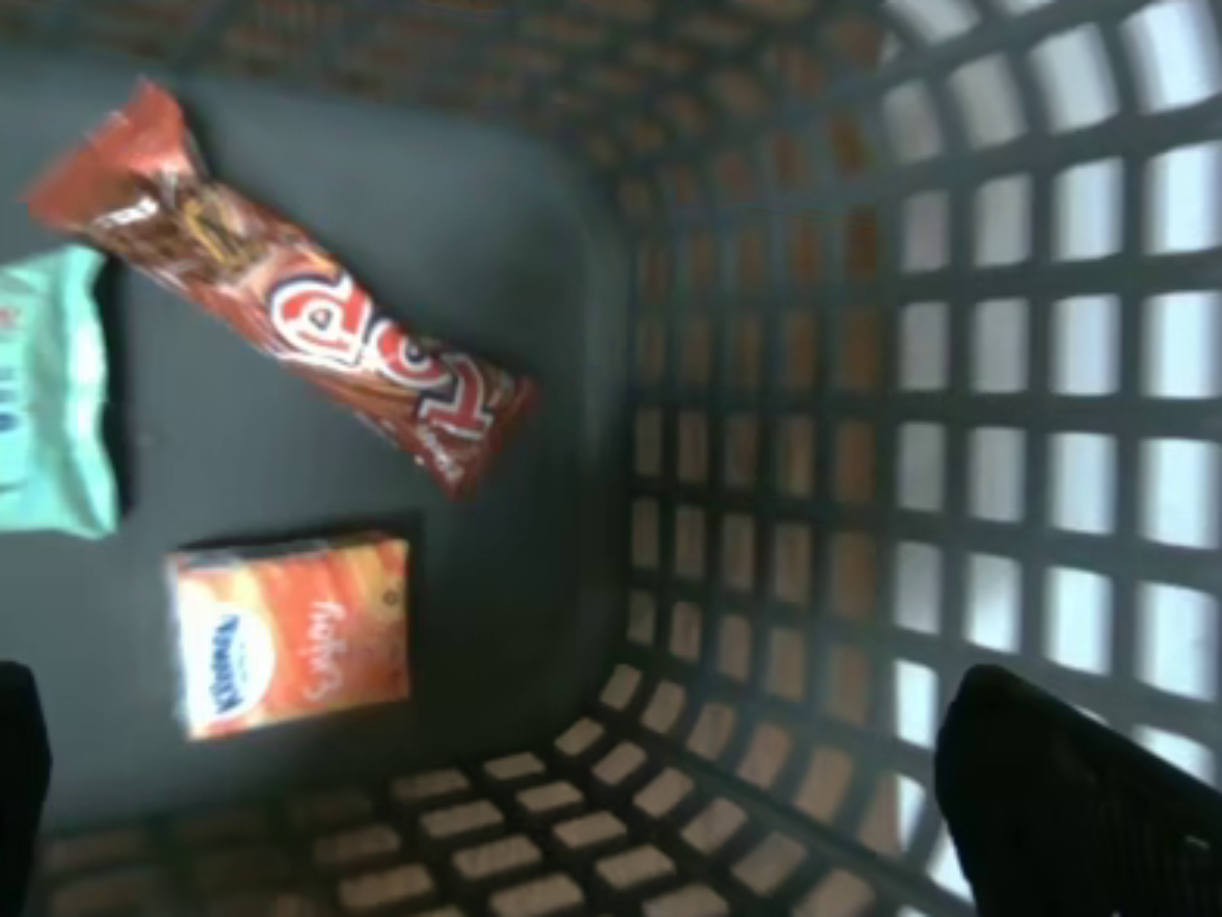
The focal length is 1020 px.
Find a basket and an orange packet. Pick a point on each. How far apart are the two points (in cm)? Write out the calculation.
Basket: pixel (861, 120), depth ≈ 28.9 cm
Orange packet: pixel (294, 619), depth ≈ 31.1 cm
Offset across the image ≈ 22.3 cm
Depth offset = 31.1 − 28.9 = 2.2 cm
Straight-line distance = √(offset across the image² + depth offset²) = √(22.3² + 2.2²) = 22.4 cm
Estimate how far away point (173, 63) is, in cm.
31.0
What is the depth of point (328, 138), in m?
0.343
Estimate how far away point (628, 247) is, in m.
0.389
